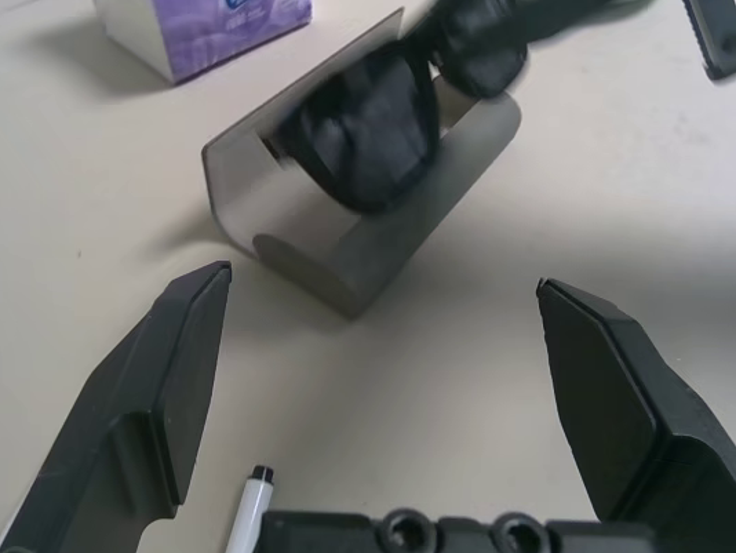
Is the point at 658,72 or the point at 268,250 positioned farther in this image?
the point at 658,72

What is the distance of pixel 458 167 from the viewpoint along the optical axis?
282 millimetres

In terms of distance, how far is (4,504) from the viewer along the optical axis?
19.2 cm

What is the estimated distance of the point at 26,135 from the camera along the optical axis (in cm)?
31.7

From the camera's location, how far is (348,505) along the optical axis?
0.651ft

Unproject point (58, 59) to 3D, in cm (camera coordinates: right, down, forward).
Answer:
(-22.0, -15.4, 36.8)

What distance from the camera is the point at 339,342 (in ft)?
0.786

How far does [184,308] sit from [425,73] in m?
0.153

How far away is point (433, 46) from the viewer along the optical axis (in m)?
0.210

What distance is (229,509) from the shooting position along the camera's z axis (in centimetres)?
19.5

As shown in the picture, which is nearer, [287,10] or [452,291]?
[452,291]

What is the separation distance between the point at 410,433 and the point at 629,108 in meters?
0.264

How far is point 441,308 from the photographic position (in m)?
0.253

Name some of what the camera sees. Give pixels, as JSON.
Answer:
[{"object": "open grey glasses case", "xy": [375, 266]}]

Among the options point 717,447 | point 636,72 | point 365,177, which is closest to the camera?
point 717,447

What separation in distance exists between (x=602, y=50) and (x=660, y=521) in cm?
38.6

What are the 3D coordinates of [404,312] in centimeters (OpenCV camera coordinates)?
(1.6, 1.6, 25.1)

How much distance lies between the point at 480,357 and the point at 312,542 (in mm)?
189
